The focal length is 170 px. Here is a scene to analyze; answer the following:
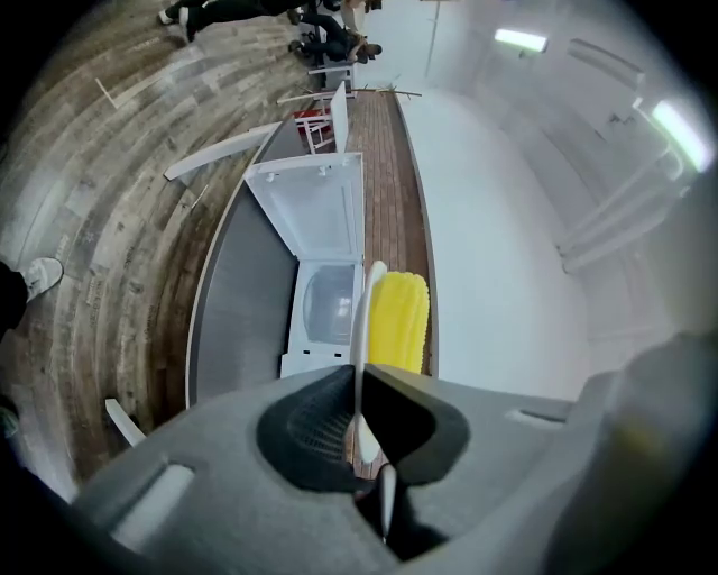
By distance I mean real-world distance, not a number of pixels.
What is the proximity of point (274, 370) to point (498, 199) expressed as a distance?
1.850m

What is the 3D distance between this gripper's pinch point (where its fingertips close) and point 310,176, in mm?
321

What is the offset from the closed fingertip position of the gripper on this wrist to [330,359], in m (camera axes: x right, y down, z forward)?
(-0.094, 0.171, 0.370)

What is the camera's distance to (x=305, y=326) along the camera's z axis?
0.544 m

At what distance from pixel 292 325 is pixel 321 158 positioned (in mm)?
459

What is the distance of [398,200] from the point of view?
123.9 centimetres

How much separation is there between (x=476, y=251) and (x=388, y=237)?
59.7cm

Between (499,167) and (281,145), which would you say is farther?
(499,167)

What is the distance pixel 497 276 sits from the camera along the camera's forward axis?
2.988 ft

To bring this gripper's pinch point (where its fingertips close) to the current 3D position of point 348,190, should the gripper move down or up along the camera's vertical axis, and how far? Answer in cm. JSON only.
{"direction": "up", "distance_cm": 24.0}

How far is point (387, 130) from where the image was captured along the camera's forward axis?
1573 millimetres

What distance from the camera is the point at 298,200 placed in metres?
0.335

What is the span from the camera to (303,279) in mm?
563

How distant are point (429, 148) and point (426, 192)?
2.149 feet

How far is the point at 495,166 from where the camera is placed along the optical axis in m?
1.220

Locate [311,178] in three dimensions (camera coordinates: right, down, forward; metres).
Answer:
(-0.089, -0.201, 0.279)

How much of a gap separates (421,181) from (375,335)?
4.613ft

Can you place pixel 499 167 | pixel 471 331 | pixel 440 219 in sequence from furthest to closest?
pixel 499 167
pixel 440 219
pixel 471 331

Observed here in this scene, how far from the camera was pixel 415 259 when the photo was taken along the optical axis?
3.578 ft

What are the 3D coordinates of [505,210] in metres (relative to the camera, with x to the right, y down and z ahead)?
(1.199, -0.613, 1.060)

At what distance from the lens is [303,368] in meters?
0.450

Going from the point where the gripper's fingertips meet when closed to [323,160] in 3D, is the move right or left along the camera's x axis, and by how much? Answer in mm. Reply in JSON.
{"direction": "left", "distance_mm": 70}

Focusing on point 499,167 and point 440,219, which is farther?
point 499,167

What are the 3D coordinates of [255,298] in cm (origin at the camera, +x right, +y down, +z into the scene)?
(-24.5, 3.0, 36.3)

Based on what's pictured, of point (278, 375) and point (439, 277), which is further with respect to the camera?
point (439, 277)

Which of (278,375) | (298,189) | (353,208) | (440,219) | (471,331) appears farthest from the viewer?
(440,219)

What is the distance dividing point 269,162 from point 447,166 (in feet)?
5.082
